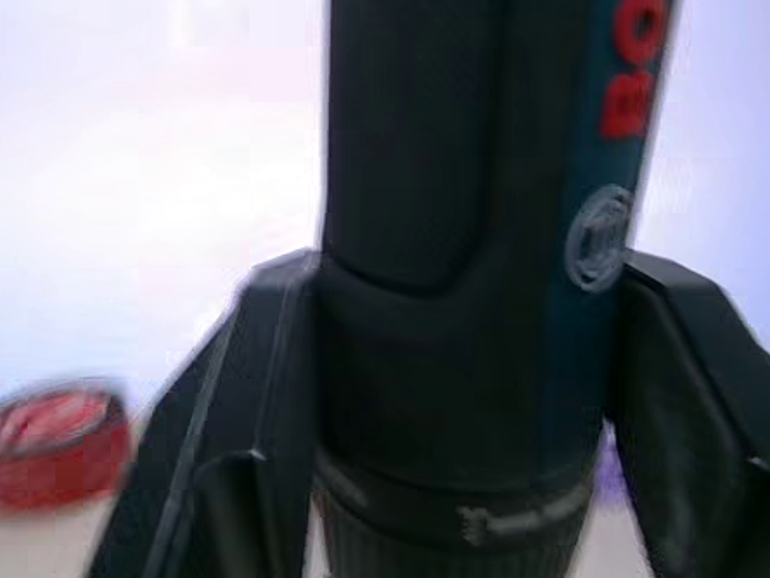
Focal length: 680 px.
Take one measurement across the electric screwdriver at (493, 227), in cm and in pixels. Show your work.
True size ≈ 3.4 cm
Edges: (324, 221), (627, 233)
Apparent size = √((627 - 324)² + (233 - 221)²) = 303 px
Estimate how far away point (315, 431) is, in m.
0.09
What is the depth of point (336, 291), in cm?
7.8
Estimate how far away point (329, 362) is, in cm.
8.3
